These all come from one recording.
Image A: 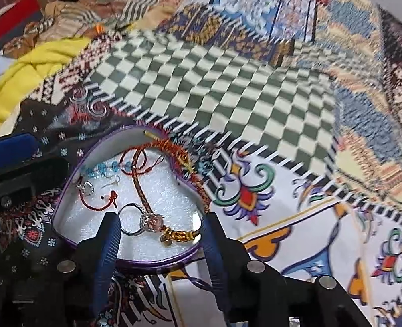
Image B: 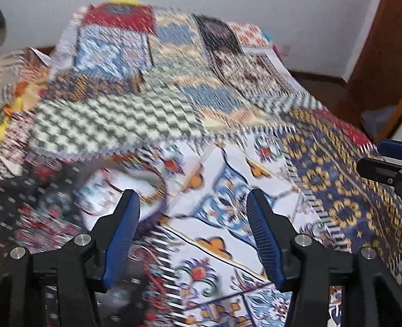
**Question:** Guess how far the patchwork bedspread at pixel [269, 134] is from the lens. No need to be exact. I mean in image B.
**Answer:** 35 centimeters

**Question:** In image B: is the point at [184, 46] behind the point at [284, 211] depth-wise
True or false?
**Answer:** True

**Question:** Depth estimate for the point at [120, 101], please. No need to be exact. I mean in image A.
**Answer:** 22 centimeters

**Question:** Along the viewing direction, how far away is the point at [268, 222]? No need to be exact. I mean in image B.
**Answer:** 9 centimeters

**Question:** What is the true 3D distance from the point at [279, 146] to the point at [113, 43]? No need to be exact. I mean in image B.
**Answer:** 52 centimeters

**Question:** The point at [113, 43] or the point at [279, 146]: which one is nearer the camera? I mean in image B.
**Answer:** The point at [279, 146]

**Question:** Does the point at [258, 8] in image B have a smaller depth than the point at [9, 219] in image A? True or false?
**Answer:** False

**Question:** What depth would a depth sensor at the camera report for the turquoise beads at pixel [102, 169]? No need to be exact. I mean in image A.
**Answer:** 17 centimeters

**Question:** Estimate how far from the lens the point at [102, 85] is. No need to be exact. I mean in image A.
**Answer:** 22 centimeters

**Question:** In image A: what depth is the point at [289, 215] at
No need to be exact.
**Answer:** 16 centimeters

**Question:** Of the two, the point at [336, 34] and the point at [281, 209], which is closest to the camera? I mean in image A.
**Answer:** The point at [281, 209]

